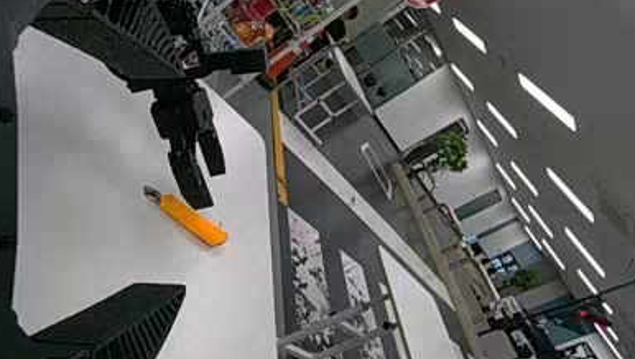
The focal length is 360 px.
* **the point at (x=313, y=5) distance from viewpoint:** 125.1 cm
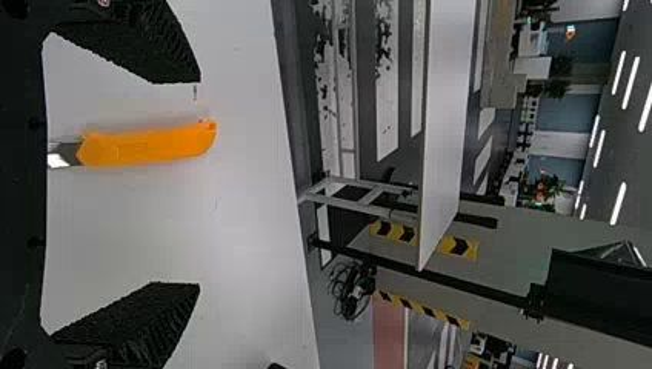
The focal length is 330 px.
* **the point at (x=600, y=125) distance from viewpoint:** 947.9 cm
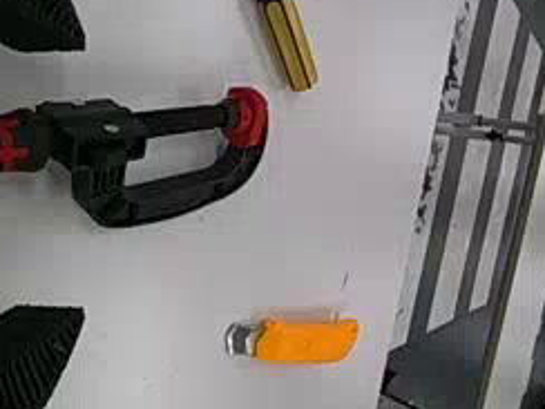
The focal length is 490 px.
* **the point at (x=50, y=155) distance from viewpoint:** 17.4 cm
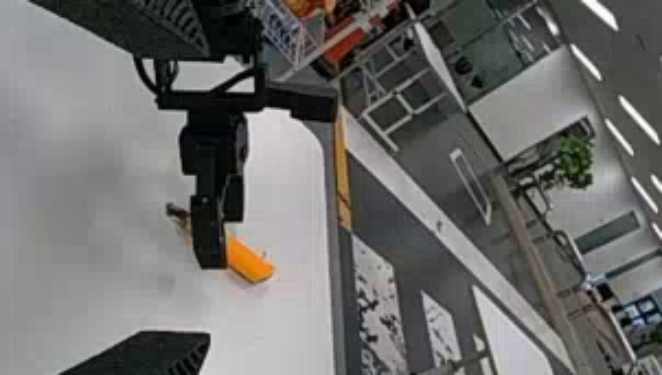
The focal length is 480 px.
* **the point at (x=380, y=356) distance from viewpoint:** 220.9 cm
